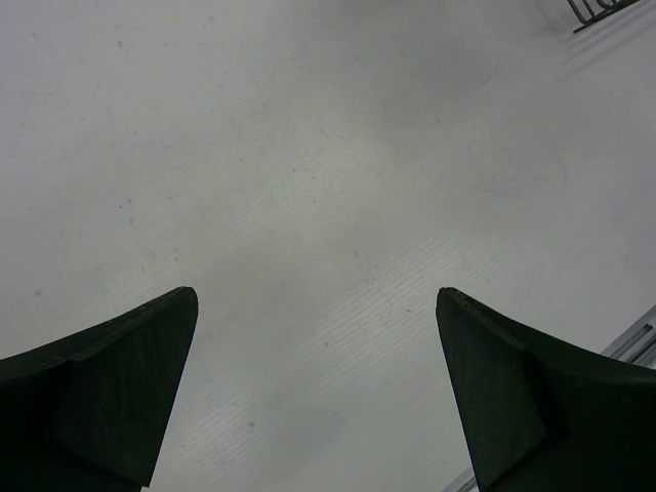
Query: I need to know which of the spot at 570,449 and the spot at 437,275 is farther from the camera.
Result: The spot at 437,275 is deeper.
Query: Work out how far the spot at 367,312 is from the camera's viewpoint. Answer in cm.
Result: I'd estimate 33.8 centimeters.
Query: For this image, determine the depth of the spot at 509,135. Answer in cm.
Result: Depth: 36.9 centimeters.
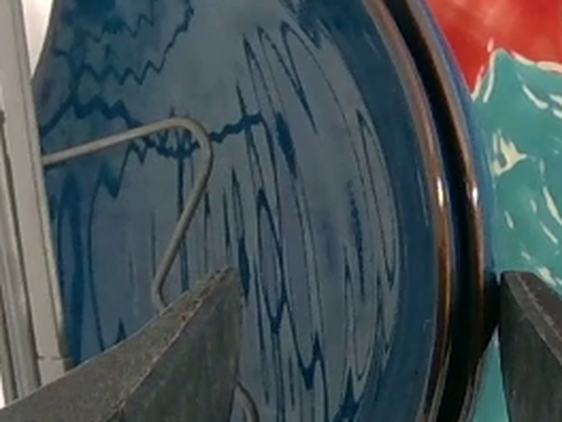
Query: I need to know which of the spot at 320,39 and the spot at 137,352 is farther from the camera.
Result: The spot at 320,39 is deeper.
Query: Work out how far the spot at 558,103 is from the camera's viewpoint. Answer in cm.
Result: I'd estimate 20.8 centimeters.
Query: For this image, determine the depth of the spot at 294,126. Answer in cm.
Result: Depth: 17.4 centimeters.
